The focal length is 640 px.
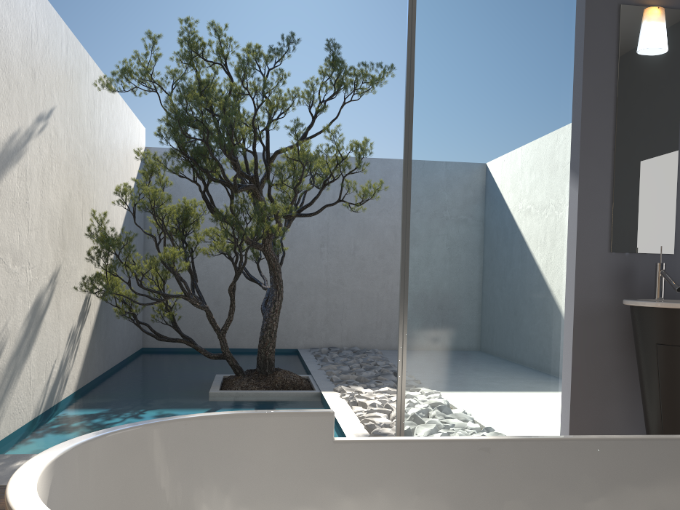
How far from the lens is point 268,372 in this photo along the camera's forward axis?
19.9 ft

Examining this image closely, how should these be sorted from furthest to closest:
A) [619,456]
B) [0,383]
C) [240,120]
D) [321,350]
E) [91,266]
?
[321,350]
[91,266]
[240,120]
[0,383]
[619,456]

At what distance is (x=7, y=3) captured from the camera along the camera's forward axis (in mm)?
4034

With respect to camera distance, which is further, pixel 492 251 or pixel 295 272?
pixel 295 272

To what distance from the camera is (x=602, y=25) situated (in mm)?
3394

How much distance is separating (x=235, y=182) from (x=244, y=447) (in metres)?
3.91

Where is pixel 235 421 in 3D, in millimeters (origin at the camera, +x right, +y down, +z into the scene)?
(-255, 405, 1541)

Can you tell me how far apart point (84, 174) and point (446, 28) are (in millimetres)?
3718

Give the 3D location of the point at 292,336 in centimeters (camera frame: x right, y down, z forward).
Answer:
(-68, 116, 910)

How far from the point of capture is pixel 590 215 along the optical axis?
11.0 ft

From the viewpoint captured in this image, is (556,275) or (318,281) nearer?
(556,275)

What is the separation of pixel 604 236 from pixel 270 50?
373cm

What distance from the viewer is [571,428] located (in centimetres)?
332

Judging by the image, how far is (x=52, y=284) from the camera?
16.0 ft

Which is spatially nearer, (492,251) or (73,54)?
(492,251)

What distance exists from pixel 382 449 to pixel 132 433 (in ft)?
2.02

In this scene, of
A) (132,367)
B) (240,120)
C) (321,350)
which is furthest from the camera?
(321,350)

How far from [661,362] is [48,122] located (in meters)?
4.32

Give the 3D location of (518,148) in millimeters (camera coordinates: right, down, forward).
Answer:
(943, -561, 3440)

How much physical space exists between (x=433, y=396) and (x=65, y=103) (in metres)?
3.80

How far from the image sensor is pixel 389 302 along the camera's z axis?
366 inches

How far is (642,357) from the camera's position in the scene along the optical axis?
2.96 meters

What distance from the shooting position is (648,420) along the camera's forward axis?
2.97 m
